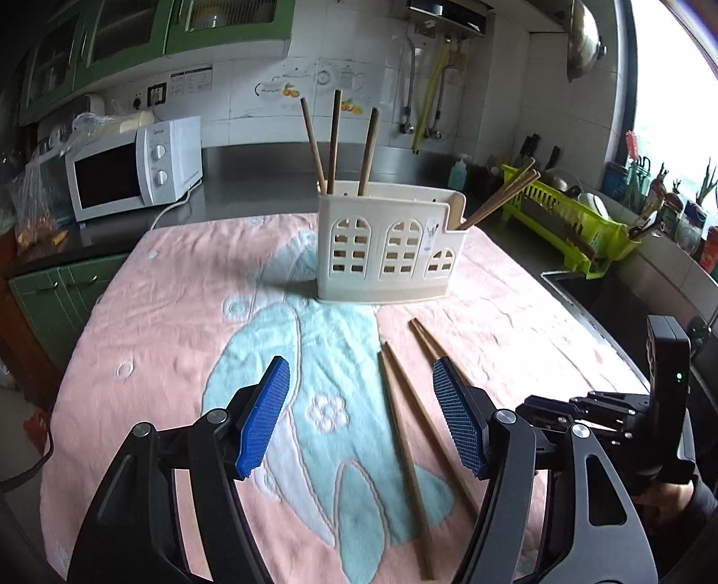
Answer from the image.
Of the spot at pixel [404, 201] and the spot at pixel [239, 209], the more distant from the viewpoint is the spot at pixel [239, 209].
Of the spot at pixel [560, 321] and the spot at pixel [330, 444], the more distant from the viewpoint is the spot at pixel [560, 321].
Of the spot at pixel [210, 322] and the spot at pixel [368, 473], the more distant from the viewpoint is the spot at pixel [210, 322].
